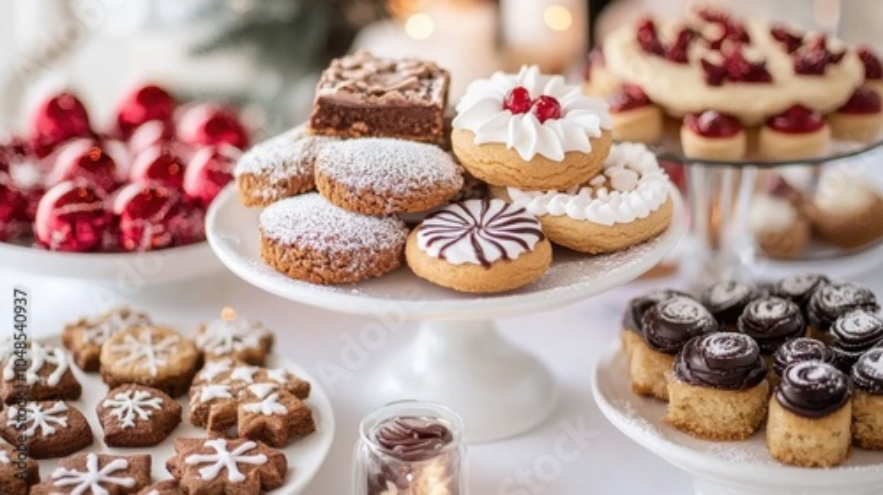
**Question:** How long is the brownie square near (382, 99) please?
A) 4 cm
B) 6 cm
**Answer:** B

**Question:** What is the length of the round shortbread cookie near (329, 241) at its widest or tallest, whichever is longer?
A) 2 cm
B) 1 cm
C) 6 cm
D) 3 cm
**Answer:** C

**Question:** Between the white cake stand near (447, 322) and the brownie square near (382, 99), what's the distance?
A) 47 cm
B) 94 cm
C) 12 cm
D) 23 cm
**Answer:** C

**Question:** Quick one: depth of the round shortbread cookie near (329, 241)?
A) 84 cm
B) 141 cm
**Answer:** A

